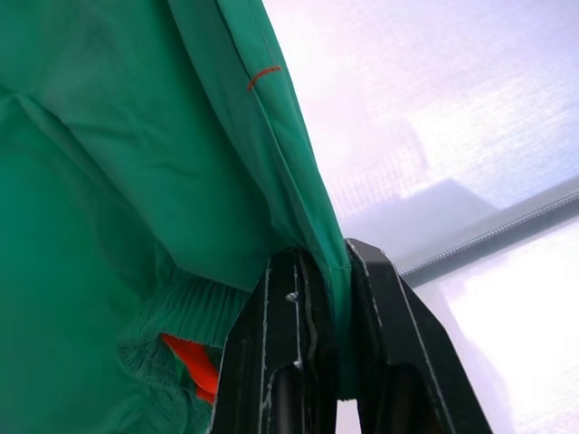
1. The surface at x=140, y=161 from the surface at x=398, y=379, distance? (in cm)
Close to 8.8 cm.
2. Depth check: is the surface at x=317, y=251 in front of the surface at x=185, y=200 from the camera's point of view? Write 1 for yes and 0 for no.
1
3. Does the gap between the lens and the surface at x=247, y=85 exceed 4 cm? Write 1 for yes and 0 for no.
1
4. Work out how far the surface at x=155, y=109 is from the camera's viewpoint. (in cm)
Maybe 10.2 cm.
